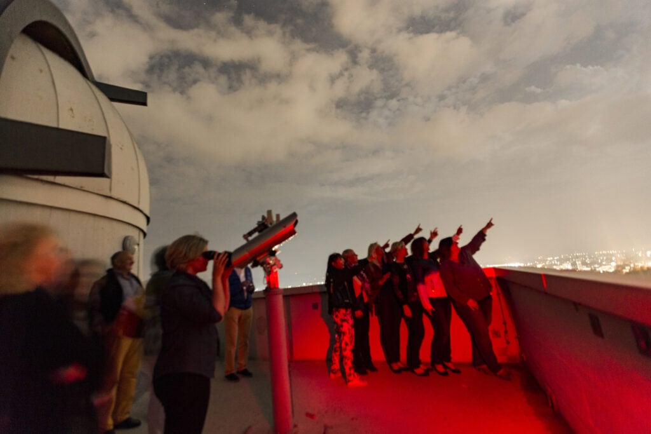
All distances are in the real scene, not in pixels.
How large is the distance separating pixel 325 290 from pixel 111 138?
5677mm

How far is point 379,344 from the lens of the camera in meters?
4.70

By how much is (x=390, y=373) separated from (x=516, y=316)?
6.27 feet

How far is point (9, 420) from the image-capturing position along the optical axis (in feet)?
4.35

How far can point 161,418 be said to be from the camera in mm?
2430

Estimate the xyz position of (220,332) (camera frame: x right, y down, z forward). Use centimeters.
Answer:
(-216, 238, 577)

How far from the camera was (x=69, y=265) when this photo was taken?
2596mm

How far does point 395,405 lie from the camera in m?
3.06

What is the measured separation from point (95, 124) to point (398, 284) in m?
6.68

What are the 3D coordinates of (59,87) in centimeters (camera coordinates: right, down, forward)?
(-491, -240, 518)

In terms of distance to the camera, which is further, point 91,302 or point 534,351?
point 534,351

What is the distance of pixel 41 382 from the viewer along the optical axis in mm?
1415

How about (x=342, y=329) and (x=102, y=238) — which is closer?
(x=342, y=329)

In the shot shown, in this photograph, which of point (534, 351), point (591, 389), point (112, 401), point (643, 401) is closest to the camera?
point (643, 401)

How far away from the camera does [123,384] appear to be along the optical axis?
116 inches

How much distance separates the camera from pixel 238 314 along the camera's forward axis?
4.31 metres

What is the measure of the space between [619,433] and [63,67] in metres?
9.34

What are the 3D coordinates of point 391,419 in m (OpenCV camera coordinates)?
(0.66, 2.02, 2.81)

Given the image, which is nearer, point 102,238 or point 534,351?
point 534,351

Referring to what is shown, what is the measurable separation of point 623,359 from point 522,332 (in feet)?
8.48

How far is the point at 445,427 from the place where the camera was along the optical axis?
2604 mm

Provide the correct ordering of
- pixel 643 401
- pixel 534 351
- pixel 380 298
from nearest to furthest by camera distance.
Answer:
pixel 643 401, pixel 534 351, pixel 380 298

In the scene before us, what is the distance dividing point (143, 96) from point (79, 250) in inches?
252
